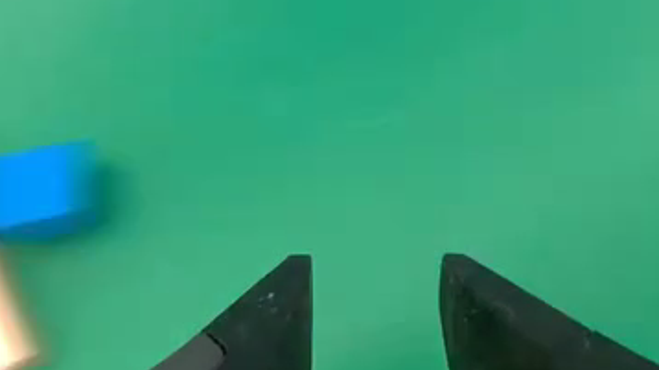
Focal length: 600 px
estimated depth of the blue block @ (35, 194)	22 centimetres
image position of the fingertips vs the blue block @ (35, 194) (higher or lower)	Lower
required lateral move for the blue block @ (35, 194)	Left
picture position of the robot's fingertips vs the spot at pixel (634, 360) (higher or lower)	Higher
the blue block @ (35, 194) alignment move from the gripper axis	12 centimetres left, 2 centimetres down
